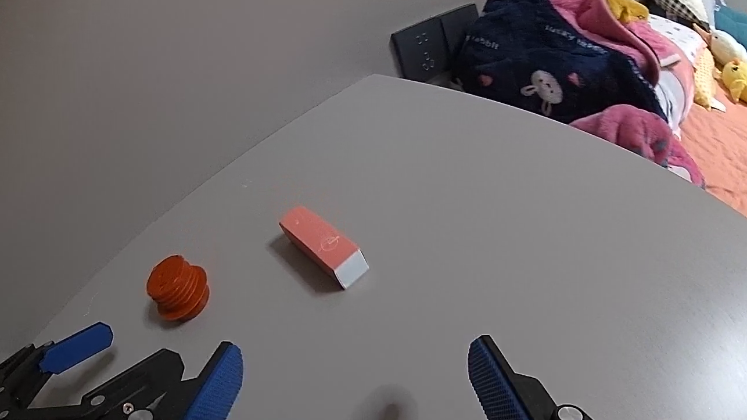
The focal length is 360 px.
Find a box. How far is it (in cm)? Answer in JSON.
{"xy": [324, 247], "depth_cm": 20.3}
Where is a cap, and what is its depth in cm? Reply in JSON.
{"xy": [178, 289], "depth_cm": 21.1}
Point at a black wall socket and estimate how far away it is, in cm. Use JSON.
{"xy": [425, 44], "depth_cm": 41.7}
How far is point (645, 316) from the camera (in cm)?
13.1
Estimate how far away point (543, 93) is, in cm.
34.3
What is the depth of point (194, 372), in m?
0.198
